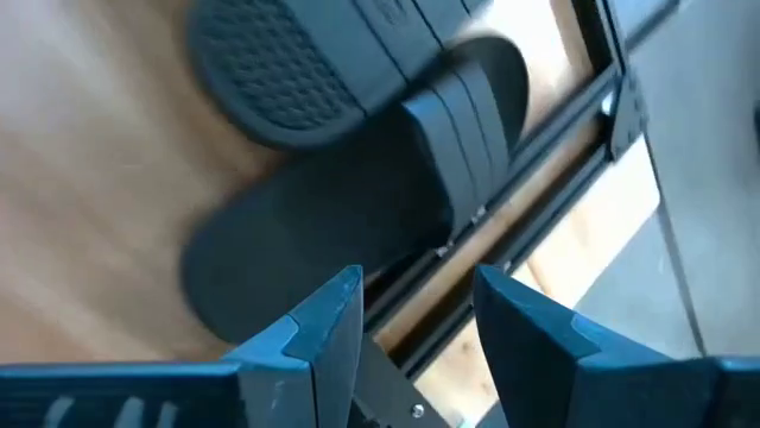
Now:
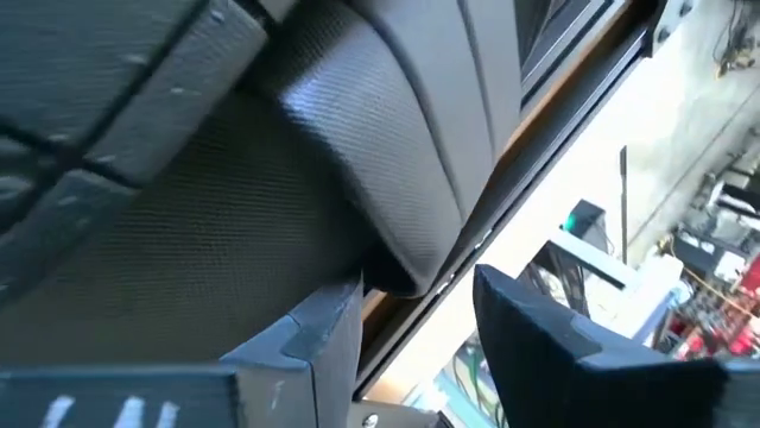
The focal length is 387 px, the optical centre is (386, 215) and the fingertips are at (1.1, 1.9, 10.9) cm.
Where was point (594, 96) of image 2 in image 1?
[569, 189]
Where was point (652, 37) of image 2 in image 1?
[610, 148]
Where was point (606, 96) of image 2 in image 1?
[581, 190]
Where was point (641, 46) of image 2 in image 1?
[604, 154]
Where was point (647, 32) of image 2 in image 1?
[606, 145]
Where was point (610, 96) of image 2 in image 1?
[586, 191]
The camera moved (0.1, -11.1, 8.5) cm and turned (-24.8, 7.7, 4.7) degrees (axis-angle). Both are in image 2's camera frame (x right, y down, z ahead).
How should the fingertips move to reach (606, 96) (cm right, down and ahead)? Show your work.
In image 1: (581, 190)
Lens distortion: small
With the camera's turn undone = (581, 190) rotated by (24.8, -7.7, -4.7) degrees = (531, -4)
Shift in y = -4 - 96 = -100 px
Pixels from centre = -4 - 215 = -219 px
Depth = (focal length × move down - pixels from centre × move ahead) / shift = (387 × (-11.1) - (-219) × 8.5) / (-100) = (-4295.7 - (-1861.5)) / (-100) = -2434.2 / (-100) = 24.3 cm
Right of the camera = (x - centre x) × depth / focal length = (606 - 386) × 24.3 / 387 = 13.8 cm
Down from the camera = (y - centre y) × depth / focal length = (96 - 215) × 24.3 / 387 = -7.5 cm
From the fingertips = (right, down, depth) - fingertips = (13.8, -7.5, 24.3) - (1.1, 1.9, 10.9) = (12.7, -9.4, 13.4) cm
Between the fingers? no
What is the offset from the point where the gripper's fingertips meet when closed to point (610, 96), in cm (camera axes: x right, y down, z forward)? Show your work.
In image 1: (586, 191)
Lens distortion: small
With the camera's turn undone = (586, 191) rotated by (24.8, -7.7, -4.7) degrees = (536, -3)
Shift in y = -3 - 96 = -99 px
Pixels from centre = -3 - 215 = -218 px
Depth = (focal length × move down - pixels from centre × move ahead) / shift = (387 × (-11.1) - (-218) × 8.5) / (-99) = (-4295.7 - (-1853)) / (-99) = -2442.7 / (-99) = 24.7 cm
Right of the camera ≈ 14.5 cm
Down from the camera ≈ -7.6 cm
From the fingertips = (right, down, depth) - fingertips = (14.5, -7.6, 24.7) - (1.1, 1.9, 10.9) = (13.4, -9.5, 13.8) cm
Between the fingers? no
